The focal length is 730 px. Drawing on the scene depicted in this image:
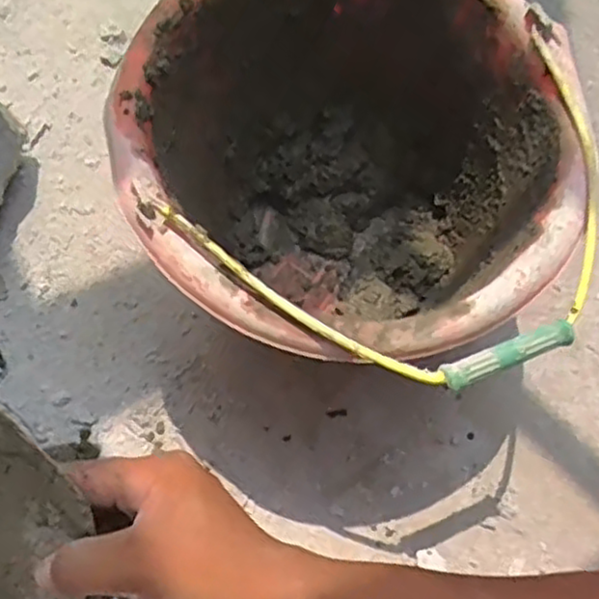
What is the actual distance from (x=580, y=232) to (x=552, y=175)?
0.043 metres

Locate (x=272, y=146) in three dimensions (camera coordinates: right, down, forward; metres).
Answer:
(-0.022, -0.126, 0.608)

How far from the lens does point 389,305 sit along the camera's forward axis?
23.13 inches

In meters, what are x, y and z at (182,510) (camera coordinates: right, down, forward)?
(-0.048, 0.088, 0.300)

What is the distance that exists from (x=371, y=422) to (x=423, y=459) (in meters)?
0.049

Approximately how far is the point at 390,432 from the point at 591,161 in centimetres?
24.9

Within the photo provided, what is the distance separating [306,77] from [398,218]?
5.50 inches

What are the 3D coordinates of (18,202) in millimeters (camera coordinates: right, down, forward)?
(-246, -85, 649)

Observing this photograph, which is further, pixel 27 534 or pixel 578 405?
pixel 578 405

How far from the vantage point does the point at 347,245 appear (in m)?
0.618

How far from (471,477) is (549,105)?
0.275 metres

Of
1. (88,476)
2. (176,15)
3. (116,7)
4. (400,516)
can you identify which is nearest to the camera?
(88,476)

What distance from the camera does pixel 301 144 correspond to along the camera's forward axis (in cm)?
61.5

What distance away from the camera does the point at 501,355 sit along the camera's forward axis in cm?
38.6

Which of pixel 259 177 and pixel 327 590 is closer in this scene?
pixel 327 590

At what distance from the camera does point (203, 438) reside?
56.6 centimetres

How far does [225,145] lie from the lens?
0.579 m

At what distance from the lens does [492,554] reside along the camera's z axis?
0.532 metres

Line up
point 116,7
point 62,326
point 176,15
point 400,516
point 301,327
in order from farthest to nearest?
point 116,7
point 62,326
point 400,516
point 176,15
point 301,327

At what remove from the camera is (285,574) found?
29.9 centimetres

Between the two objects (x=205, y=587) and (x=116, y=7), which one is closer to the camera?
(x=205, y=587)

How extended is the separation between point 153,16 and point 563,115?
0.261m

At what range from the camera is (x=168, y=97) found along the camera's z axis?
1.600 ft
